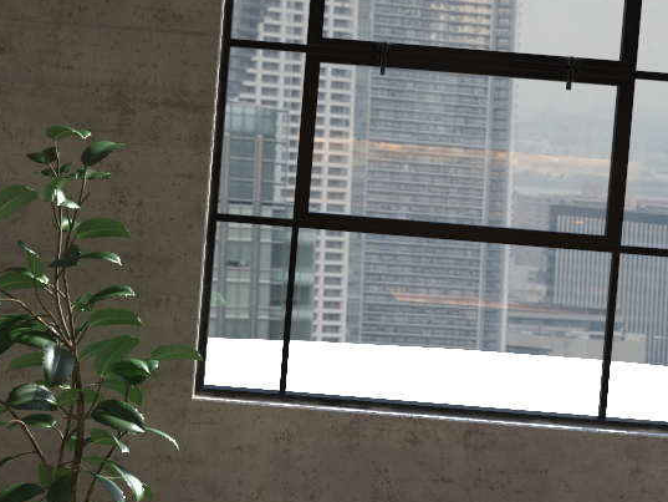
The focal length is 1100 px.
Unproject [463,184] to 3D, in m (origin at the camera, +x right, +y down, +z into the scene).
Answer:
(0.46, -0.24, 3.97)

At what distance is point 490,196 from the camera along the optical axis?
13.0ft

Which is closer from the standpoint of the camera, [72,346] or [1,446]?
[72,346]

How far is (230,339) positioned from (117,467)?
0.84 metres

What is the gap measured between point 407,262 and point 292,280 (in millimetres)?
416

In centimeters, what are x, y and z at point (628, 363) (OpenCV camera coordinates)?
(106, 40, 405)

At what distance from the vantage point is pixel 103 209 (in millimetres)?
3858

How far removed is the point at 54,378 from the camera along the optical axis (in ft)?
10.4

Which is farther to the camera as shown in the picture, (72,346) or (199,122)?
(199,122)

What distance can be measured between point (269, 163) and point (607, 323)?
4.39 feet

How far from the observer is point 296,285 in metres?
3.98

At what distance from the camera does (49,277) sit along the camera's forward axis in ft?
12.7

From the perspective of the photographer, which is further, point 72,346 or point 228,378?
point 228,378

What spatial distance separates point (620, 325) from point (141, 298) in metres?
1.72

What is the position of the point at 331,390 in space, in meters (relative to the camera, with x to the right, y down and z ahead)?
(-0.01, 0.50, 4.02)

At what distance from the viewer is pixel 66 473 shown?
3568 millimetres

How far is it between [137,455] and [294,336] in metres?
0.69

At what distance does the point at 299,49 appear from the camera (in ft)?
12.8

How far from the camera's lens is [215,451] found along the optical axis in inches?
156

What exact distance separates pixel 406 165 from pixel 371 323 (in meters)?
0.58

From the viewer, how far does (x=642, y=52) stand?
3941 millimetres
